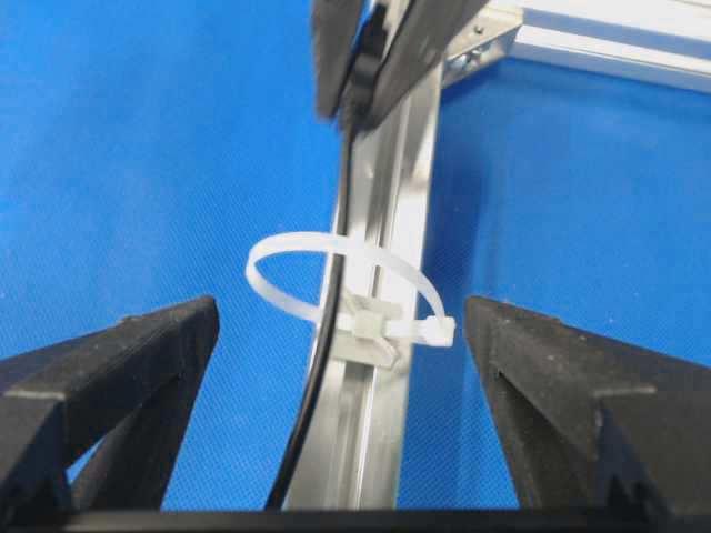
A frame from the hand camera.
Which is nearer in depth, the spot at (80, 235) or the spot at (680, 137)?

The spot at (80, 235).

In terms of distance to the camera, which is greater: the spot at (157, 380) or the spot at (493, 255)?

The spot at (493, 255).

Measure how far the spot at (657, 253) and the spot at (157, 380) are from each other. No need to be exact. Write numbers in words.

Eight inches.

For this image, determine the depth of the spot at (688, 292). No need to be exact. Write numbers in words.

Ten inches.

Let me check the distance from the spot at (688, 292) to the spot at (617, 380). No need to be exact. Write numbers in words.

Seven inches.

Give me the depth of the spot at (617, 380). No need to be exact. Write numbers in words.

Four inches.

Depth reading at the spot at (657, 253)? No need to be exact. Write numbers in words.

Ten inches.

